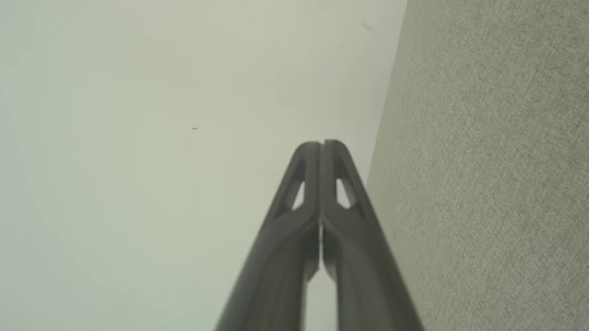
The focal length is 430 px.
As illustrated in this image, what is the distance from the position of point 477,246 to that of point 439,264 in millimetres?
52

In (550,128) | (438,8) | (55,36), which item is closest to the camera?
(550,128)

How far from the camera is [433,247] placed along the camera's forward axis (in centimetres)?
30.6

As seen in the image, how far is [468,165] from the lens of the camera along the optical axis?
0.863 feet

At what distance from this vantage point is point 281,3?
0.581 m

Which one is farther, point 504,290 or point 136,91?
point 136,91

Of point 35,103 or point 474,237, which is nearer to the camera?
point 474,237

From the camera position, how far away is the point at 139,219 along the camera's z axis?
68.4cm

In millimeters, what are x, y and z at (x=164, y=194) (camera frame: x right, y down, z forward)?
(-196, 43, 676)

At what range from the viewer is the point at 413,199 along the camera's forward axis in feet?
1.175

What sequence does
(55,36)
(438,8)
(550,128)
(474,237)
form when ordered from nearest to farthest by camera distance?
1. (550,128)
2. (474,237)
3. (438,8)
4. (55,36)

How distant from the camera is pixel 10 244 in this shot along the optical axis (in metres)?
0.688

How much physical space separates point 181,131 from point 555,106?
559mm

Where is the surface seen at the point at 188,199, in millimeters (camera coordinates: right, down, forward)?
(-162, 52, 686)

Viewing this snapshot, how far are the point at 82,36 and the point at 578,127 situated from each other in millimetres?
584

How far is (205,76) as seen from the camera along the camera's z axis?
2.074 feet

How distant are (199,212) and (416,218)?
43.4 cm

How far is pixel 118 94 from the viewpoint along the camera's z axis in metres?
0.616

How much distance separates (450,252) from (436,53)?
161 millimetres

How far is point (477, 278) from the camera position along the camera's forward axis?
243mm

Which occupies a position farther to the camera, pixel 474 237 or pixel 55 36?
pixel 55 36

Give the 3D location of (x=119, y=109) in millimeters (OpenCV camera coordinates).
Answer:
(-243, -79, 621)

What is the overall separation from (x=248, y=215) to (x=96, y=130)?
10.29 inches
